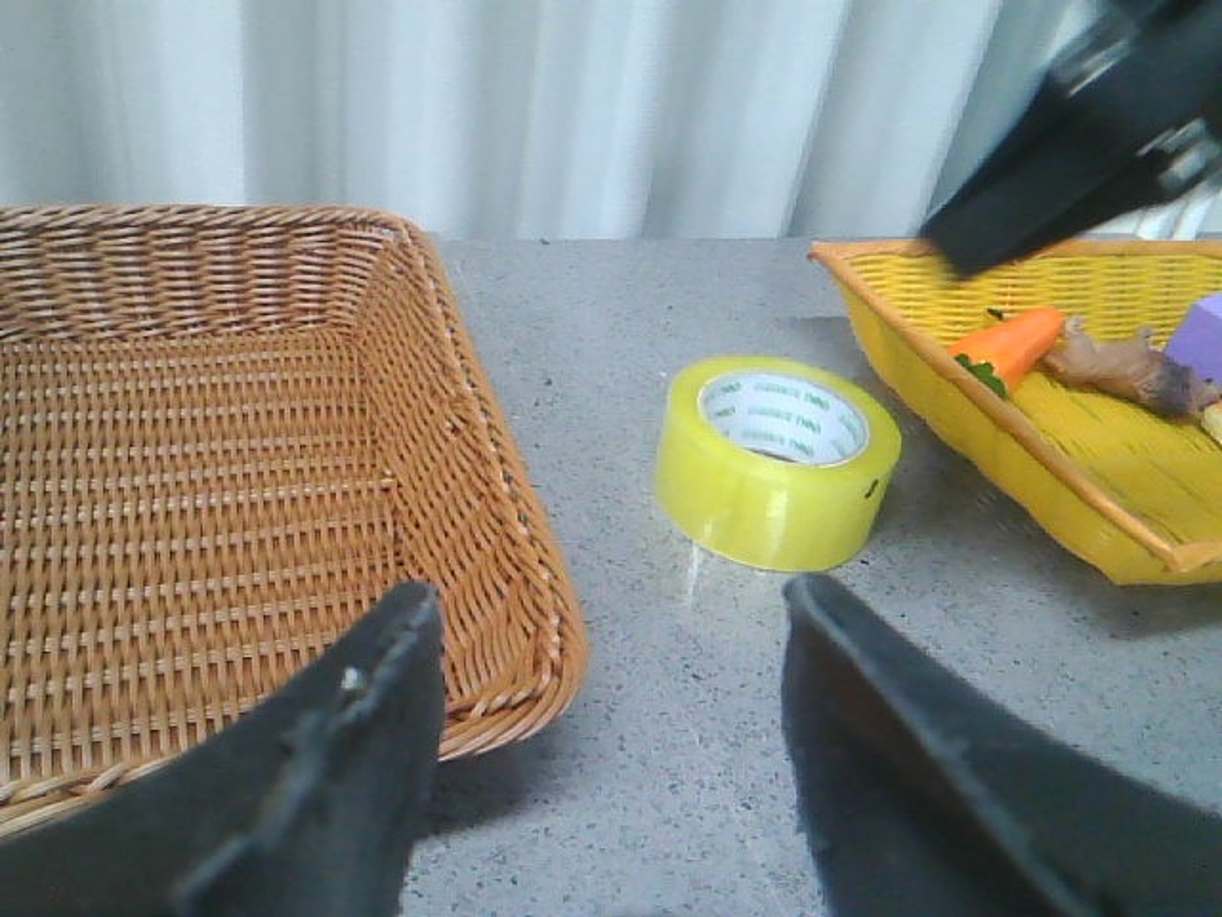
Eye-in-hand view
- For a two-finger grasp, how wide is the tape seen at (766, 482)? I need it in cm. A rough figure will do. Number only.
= 10
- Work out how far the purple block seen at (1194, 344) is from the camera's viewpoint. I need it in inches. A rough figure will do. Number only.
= 24
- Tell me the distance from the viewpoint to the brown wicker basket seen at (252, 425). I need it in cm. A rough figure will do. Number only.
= 42
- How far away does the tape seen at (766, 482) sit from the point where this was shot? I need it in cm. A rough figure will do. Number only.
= 40
